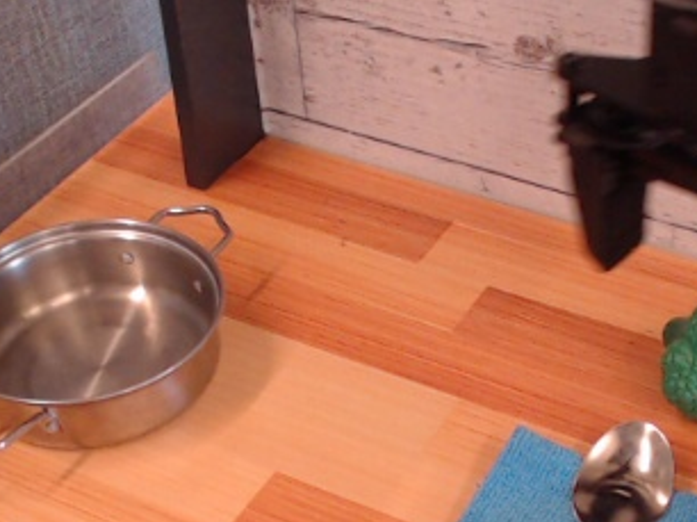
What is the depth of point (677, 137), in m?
0.407
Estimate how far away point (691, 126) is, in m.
0.404
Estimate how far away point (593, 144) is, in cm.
43.1
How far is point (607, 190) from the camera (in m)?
0.443
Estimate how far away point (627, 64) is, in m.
0.430
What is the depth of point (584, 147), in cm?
43.2
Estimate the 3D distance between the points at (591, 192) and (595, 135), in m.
0.020
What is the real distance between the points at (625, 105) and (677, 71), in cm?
2.6
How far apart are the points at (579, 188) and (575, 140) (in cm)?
1.8
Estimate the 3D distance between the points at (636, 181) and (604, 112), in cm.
3.3
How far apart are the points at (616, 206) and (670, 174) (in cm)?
2.8
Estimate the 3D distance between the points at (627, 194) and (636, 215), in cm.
1.4
